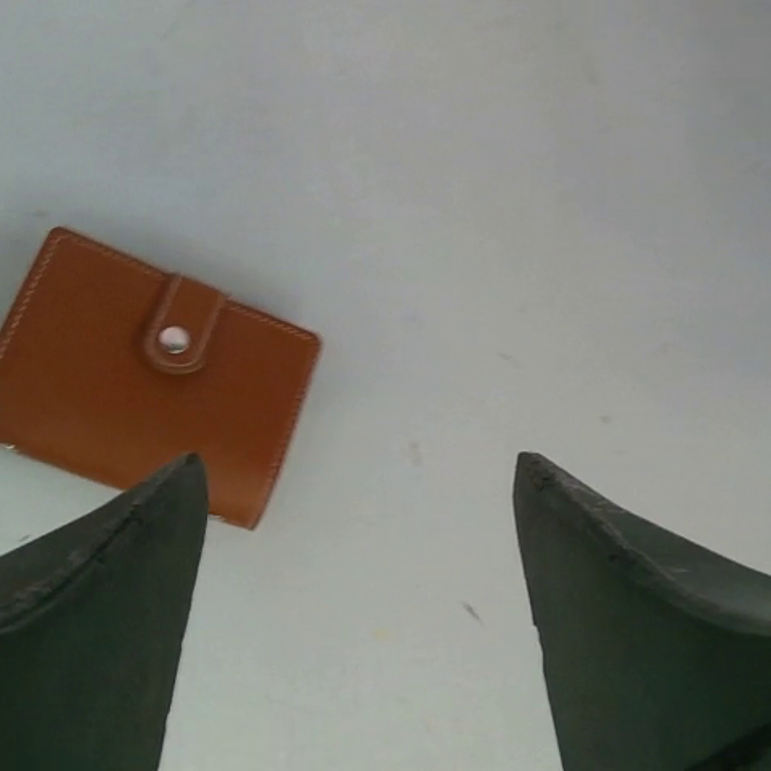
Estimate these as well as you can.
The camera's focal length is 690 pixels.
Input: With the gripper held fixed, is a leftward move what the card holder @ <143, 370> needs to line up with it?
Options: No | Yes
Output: No
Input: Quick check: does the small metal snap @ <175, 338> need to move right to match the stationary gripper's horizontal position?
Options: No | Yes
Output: Yes
